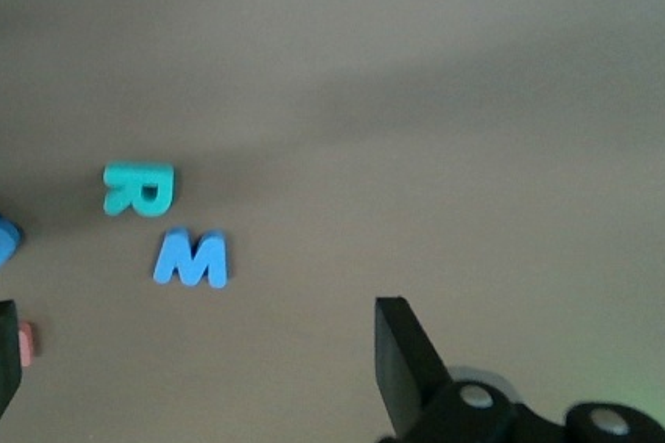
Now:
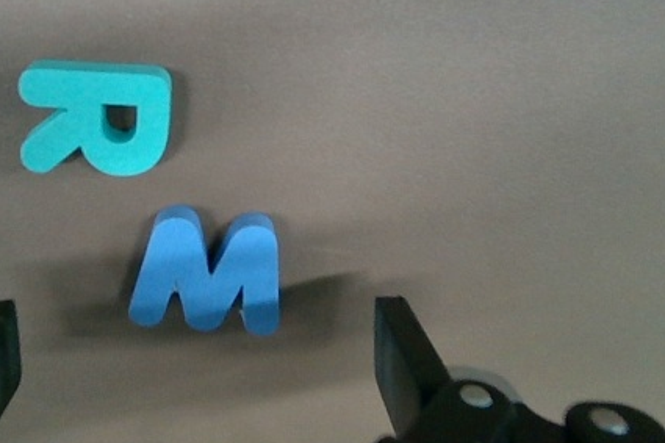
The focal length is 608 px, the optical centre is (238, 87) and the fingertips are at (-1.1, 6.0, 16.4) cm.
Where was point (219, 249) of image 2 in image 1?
[197, 247]
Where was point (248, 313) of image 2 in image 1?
[211, 277]
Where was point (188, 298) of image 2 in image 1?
[182, 270]
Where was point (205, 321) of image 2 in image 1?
[190, 281]
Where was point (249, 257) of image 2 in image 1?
[211, 251]
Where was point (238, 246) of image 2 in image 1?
[206, 246]
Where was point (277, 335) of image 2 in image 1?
[226, 288]
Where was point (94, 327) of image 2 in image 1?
[136, 284]
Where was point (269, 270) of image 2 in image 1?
[221, 257]
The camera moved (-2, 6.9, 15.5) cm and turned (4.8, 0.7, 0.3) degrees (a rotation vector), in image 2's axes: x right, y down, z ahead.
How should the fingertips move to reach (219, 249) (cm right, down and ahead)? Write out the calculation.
Same point in image 1: (197, 247)
Lens distortion: small
With the camera's turn undone = (197, 247) rotated by (-4.8, -0.7, -0.3) degrees = (189, 303)
Disparity in y = 303 - 249 = 54 px
Pixels from centre = 303 - 87 = 216 px
Depth = (focal length * move down - pixels from centre * move ahead) / disparity = (608 * 6.9 - 216 * 15.5) / 54 = (4195.2 - 3348) / 54 = 847.2 / 54 = 15.7 cm
Right of the camera = (x - centre x) * depth / focal length = (219 - 238) * 15.7 / 608 = -0.5 cm
Down from the camera = (y - centre y) * depth / focal length = (249 - 87) * 15.7 / 608 = 4.2 cm
From the fingertips = (right, down, depth) - fingertips = (-0.5, 4.2, 15.7) - (-1.1, 6.0, 16.4) = (0.6, -1.8, -0.7) cm
Would closing now pinch that exact spot? no
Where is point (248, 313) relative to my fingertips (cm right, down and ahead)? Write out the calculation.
Same point in image 1: (211, 277)
Lens distortion: small
With the camera's turn undone = (211, 277) rotated by (-4.8, -0.7, -0.3) degrees = (204, 335)
Disparity in x = 204 - 248 = -44 px
Pixels from centre = 204 - 238 = -34 px
Depth = (focal length * move right - pixels from centre * move ahead) / disparity = (608 * (-2) - (-34) * 15.5) / (-44) = (-1216 - (-527)) / (-44) = -689 / (-44) = 15.7 cm
Right of the camera = (x - centre x) * depth / focal length = (248 - 238) * 15.7 / 608 = 0.3 cm
Down from the camera = (y - centre y) * depth / focal length = (313 - 87) * 15.7 / 608 = 5.8 cm
From the fingertips = (right, down, depth) - fingertips = (0.3, 5.8, 15.7) - (-1.1, 6.0, 16.4) = (1.4, -0.2, -0.7) cm
Would closing now pinch that exact spot? yes
